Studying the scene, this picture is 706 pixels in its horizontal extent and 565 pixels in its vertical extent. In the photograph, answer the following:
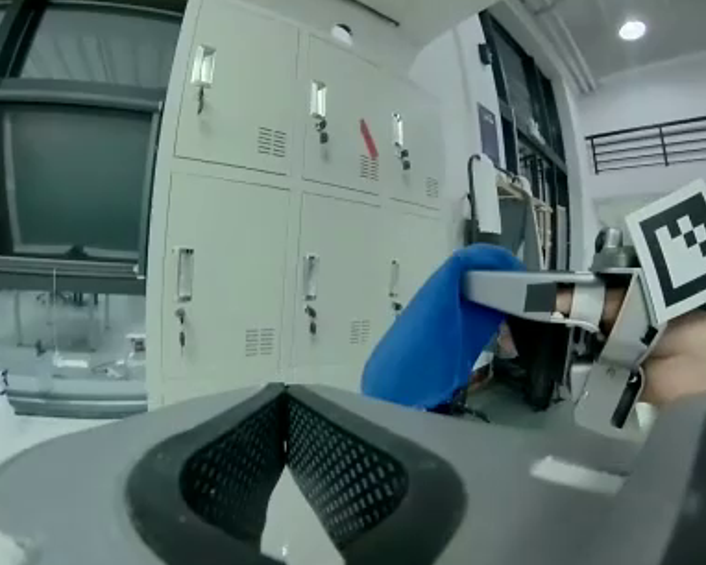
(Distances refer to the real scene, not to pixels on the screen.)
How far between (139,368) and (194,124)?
1.338m

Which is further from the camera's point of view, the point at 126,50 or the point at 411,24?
the point at 411,24

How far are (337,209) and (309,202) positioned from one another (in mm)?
81

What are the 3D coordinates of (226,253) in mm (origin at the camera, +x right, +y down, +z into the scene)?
(-248, -55, 509)

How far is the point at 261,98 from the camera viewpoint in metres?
0.510

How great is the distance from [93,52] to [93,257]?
1.086 metres

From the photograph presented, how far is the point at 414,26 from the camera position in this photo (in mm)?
1372

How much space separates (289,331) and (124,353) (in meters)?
1.139

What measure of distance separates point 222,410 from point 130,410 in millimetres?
1592

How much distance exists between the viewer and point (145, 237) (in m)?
0.951

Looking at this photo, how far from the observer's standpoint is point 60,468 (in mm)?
38

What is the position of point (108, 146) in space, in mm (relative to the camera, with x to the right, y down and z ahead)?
(-1065, -604, 836)

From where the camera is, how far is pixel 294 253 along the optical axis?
609 mm

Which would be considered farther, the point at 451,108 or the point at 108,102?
the point at 451,108

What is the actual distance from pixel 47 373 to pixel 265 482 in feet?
5.689

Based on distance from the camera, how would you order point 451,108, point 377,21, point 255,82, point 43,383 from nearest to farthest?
1. point 255,82
2. point 43,383
3. point 377,21
4. point 451,108

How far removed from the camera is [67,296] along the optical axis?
874 mm

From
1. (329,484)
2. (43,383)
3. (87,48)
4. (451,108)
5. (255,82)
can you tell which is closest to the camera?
(329,484)

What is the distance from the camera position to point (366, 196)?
72.8cm

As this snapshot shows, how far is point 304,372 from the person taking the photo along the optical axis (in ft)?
2.177

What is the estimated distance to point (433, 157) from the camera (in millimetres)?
905

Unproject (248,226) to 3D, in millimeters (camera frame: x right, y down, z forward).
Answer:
(-211, -115, 531)

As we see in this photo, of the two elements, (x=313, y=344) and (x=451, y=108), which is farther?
(x=451, y=108)
